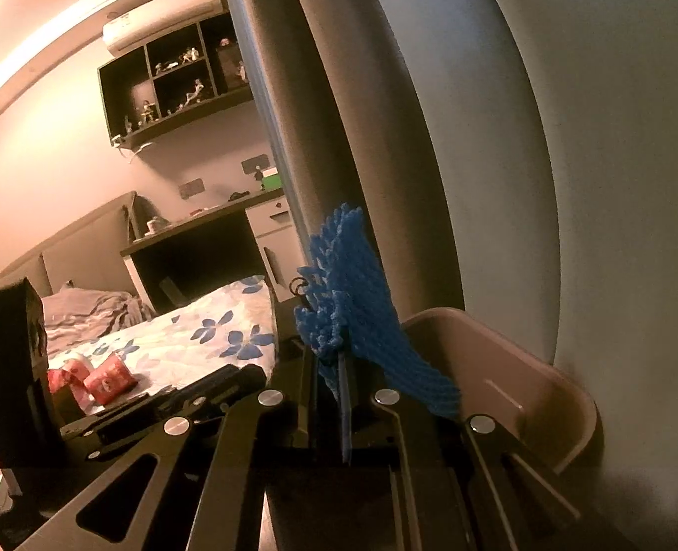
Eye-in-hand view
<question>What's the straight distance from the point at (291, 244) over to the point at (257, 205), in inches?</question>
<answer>9.9 inches.</answer>
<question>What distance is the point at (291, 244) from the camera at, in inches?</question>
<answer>58.4 inches.</answer>
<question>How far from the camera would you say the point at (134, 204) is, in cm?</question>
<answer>162.1 centimeters.</answer>
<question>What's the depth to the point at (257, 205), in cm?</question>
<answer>140.9 centimeters.</answer>
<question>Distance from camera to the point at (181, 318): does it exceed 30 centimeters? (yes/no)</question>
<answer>Yes.</answer>
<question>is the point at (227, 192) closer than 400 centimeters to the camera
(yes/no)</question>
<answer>Yes.</answer>
